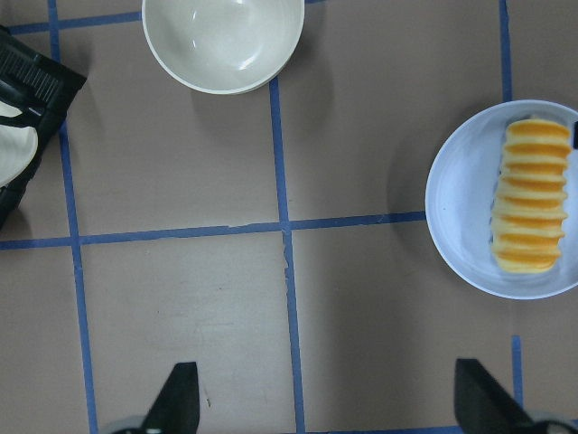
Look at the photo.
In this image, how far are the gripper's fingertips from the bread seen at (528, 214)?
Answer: Roughly 12.9 in.
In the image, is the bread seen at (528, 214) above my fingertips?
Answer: Yes.
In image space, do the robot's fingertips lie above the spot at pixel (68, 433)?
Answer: Yes.
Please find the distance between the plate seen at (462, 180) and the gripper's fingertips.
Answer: It measures 13.6 in.
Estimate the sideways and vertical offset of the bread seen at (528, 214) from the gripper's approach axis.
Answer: To line the gripper up with the bread seen at (528, 214) in its own frame, it should move 8.4 in to the right and 1.3 in up.
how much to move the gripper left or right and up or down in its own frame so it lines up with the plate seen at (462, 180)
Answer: Move 6.6 in to the right and 2.6 in up.
